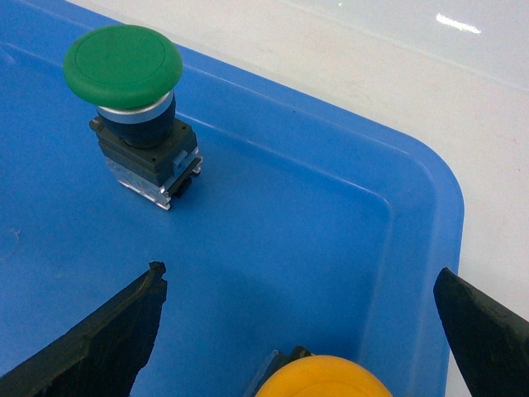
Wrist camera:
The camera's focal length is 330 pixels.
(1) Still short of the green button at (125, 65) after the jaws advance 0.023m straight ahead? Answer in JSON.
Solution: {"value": true}
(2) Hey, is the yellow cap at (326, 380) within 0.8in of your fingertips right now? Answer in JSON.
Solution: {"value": false}
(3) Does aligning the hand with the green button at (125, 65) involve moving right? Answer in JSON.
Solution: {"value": false}
